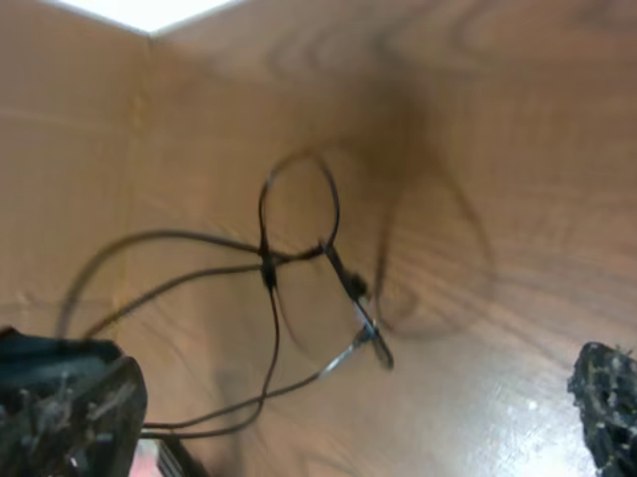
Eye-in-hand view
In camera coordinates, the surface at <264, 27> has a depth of 59.2 centimeters.
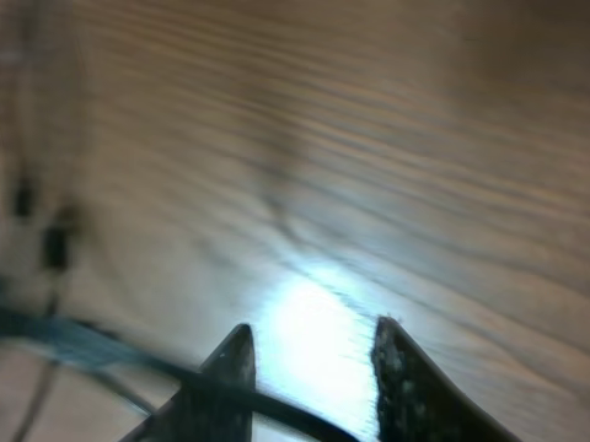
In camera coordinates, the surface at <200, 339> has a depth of 25.3 centimeters.
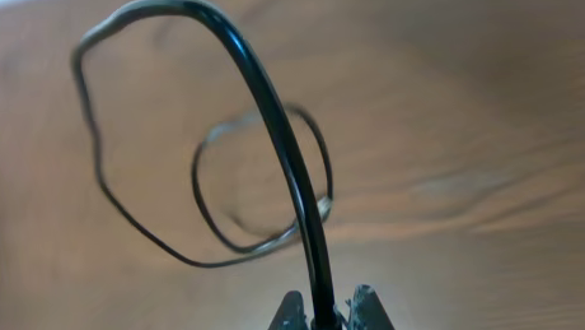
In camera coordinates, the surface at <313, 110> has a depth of 40.9 centimeters.
